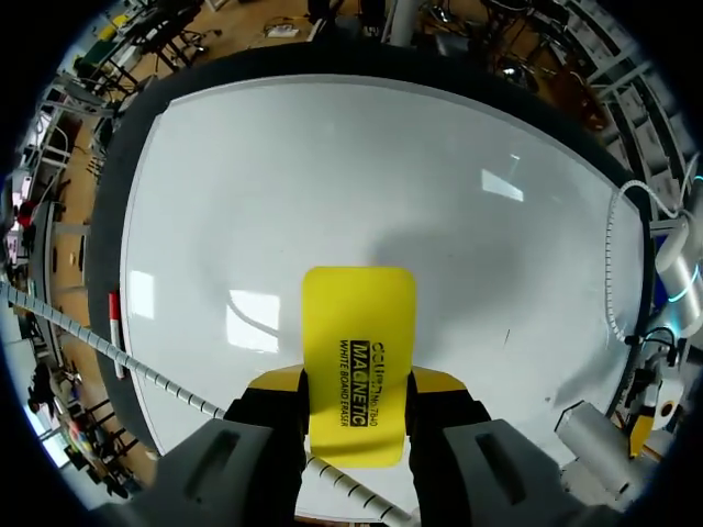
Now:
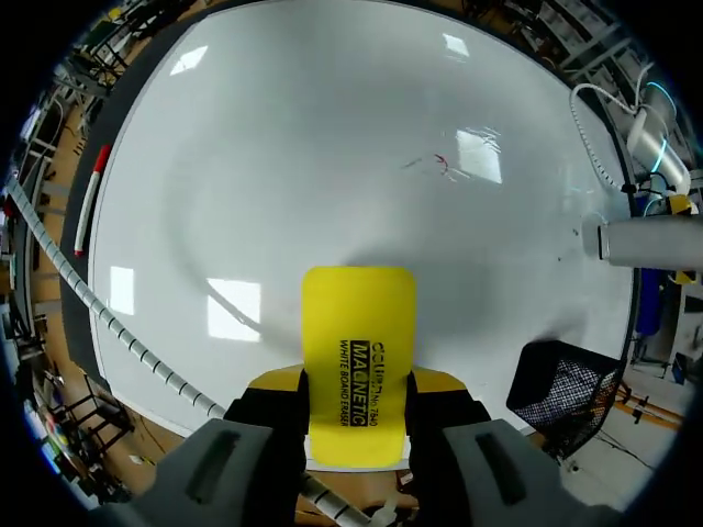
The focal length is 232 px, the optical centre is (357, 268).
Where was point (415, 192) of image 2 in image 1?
hidden
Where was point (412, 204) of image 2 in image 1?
hidden
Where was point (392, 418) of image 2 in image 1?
moved
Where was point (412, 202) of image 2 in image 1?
hidden
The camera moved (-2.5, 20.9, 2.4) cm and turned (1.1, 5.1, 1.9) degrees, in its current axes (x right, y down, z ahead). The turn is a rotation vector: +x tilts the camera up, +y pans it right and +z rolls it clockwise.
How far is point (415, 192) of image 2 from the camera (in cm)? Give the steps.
Match in image 1: hidden, so can't triangulate
Depth ≈ 15.9 cm
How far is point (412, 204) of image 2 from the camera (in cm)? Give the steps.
Match in image 1: hidden, so can't triangulate
Depth ≈ 15.9 cm
